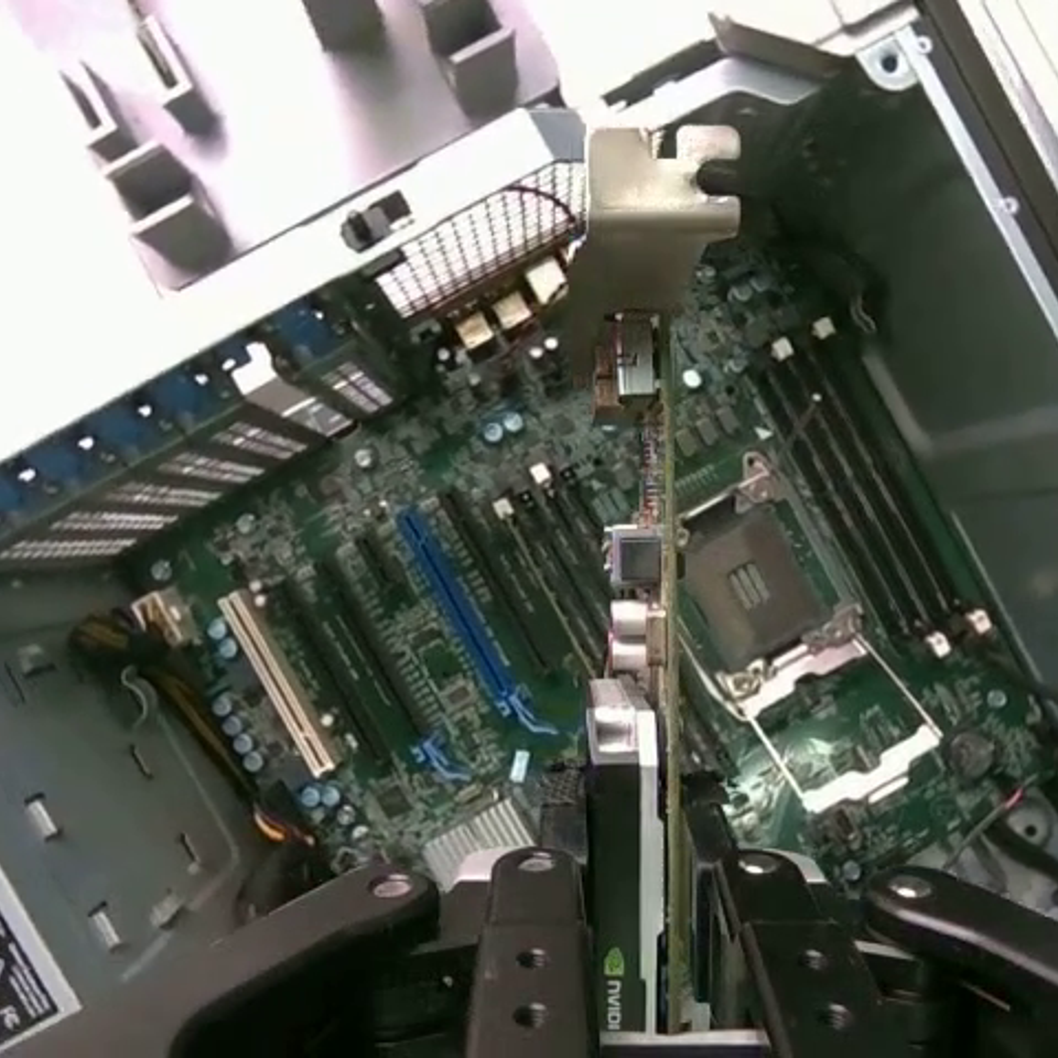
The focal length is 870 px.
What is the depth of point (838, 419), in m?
0.382
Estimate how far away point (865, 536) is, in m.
0.383
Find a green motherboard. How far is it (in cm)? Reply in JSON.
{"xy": [417, 567], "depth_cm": 37.7}
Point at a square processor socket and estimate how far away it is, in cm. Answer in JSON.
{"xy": [746, 583], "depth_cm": 38.2}
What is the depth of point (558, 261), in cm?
35.3
